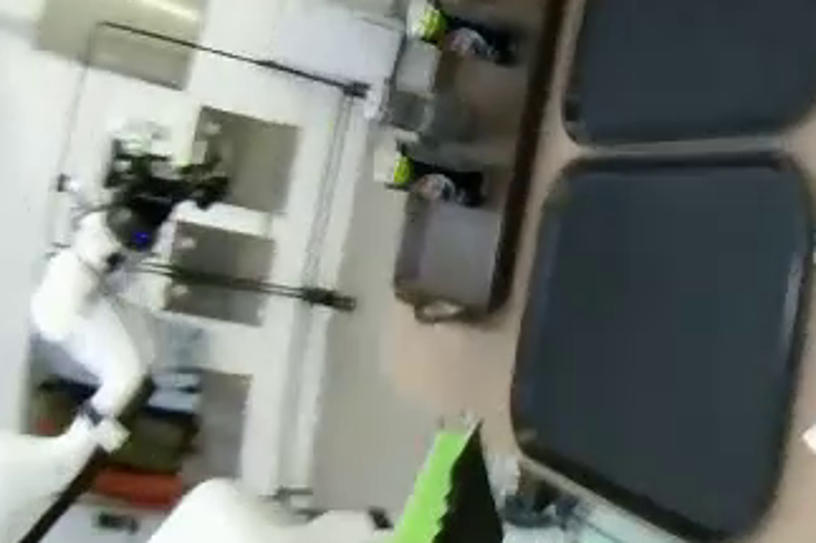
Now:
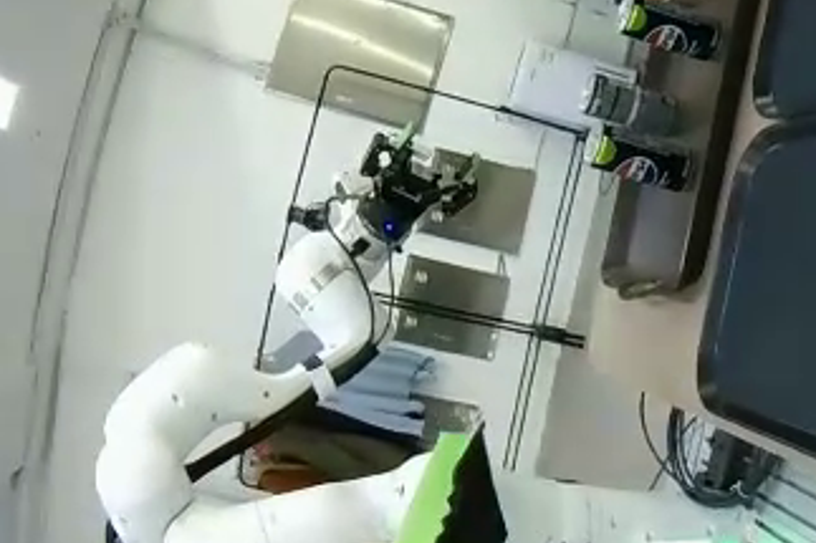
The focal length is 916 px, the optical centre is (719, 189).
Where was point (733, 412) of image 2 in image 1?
[558, 464]
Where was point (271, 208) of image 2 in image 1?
[35, 180]
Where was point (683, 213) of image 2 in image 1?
[485, 235]
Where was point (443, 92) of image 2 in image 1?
[207, 47]
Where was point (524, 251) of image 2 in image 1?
[289, 210]
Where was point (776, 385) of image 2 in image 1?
[605, 439]
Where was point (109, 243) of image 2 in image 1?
out of view
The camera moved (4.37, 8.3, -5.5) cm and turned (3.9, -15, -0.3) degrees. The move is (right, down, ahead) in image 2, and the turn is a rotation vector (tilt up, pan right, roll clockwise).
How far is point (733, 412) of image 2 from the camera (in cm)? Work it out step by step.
In image 1: (558, 464)
Lens distortion: too large to triangulate
Depth ≈ 77.3 cm
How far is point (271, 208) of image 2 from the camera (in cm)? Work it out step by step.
In image 1: (35, 180)
Lens distortion: too large to triangulate
Depth ≈ 387.1 cm
